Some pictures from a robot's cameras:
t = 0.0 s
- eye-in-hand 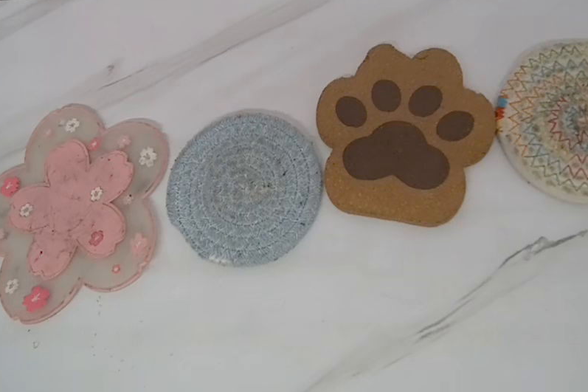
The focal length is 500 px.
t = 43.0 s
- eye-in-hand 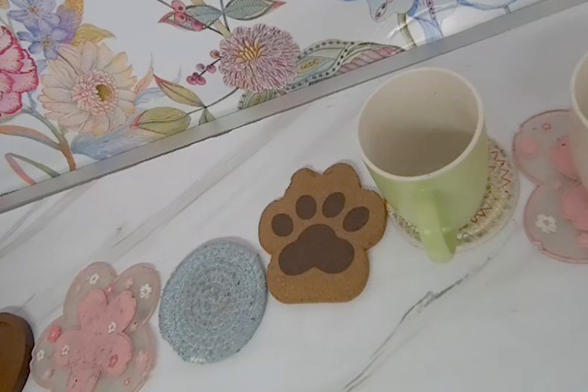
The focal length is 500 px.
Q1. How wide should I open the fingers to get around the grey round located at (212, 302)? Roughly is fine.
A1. 4 in

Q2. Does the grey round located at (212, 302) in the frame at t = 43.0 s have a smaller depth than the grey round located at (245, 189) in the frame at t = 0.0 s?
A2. no

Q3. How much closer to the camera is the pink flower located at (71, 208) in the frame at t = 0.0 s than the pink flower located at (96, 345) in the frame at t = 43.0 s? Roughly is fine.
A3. 4 in

